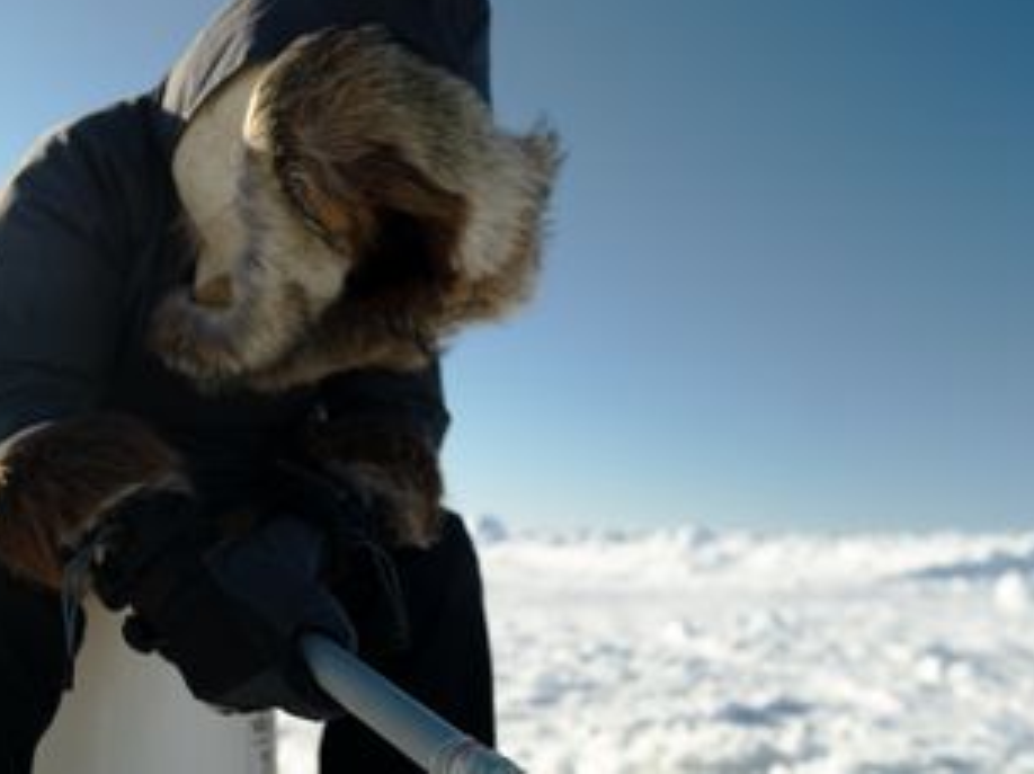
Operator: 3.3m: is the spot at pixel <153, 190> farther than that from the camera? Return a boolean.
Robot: False
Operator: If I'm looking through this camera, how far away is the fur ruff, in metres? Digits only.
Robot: 1.31
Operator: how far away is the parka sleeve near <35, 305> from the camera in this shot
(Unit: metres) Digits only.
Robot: 1.22
